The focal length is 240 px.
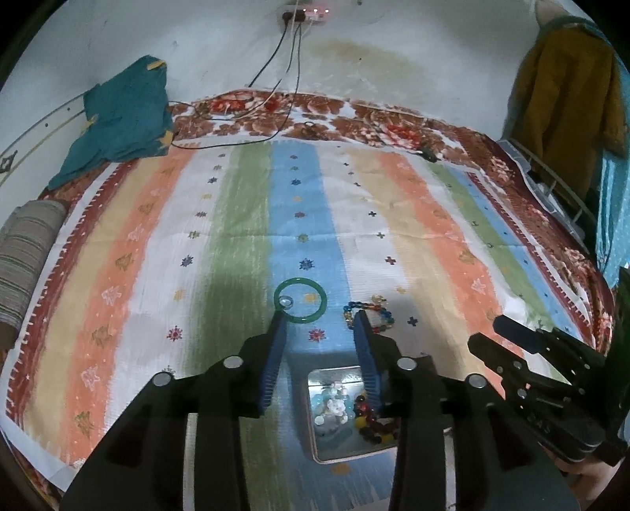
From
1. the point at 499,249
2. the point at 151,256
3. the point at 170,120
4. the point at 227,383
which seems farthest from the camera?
the point at 170,120

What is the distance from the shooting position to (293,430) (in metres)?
0.212

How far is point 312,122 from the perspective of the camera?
2.458ft

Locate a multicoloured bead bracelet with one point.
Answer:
(370, 313)

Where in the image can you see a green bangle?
(300, 294)

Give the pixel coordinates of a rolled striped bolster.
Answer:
[24, 252]

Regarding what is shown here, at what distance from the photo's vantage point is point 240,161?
544mm

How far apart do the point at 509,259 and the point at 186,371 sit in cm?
70.1

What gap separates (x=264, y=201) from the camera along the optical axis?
1.498ft

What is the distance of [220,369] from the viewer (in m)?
0.076

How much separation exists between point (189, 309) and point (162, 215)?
0.221 meters

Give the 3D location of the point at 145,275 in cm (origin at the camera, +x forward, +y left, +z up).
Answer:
(30.2, 26.8, -2.4)

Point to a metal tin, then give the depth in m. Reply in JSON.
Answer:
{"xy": [315, 454], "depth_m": 0.152}

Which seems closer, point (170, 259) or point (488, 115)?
point (170, 259)

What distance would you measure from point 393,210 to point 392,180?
14.5cm

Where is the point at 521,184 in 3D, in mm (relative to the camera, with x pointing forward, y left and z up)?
(819, -970, 360)

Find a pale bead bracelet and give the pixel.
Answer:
(335, 405)

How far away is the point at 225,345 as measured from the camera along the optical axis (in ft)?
0.867

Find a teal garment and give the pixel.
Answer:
(118,122)

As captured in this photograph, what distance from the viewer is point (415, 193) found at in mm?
569

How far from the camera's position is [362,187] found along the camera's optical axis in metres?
0.539

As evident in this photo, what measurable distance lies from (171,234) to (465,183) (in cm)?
86.8

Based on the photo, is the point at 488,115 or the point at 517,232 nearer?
the point at 517,232
